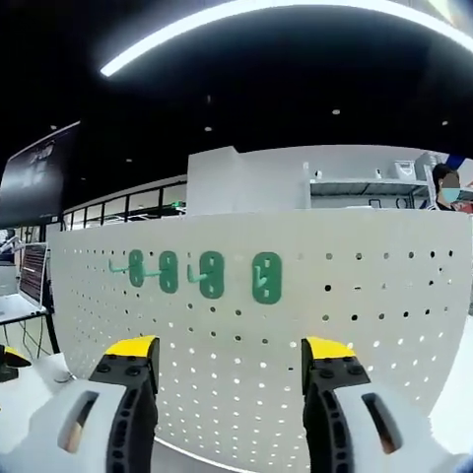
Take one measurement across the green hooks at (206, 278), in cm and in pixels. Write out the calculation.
Actual size ≈ 4.4 cm
Opposite edges: (206, 251), (206, 297)
Apparent size = 297 − 251 = 46 px
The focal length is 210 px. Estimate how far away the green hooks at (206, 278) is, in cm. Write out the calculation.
Distance from the camera = focal length × actual size ÷ apparent size = 210 × 4.4 ÷ 46 = 20.1 cm
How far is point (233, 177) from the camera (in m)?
2.755
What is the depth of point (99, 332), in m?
0.272
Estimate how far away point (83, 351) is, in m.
0.302
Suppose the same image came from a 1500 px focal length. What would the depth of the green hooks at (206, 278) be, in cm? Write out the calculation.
Distance from the camera = focal length × actual size ÷ apparent size = 1500 × 4.4 ÷ 46 = 143.5 cm
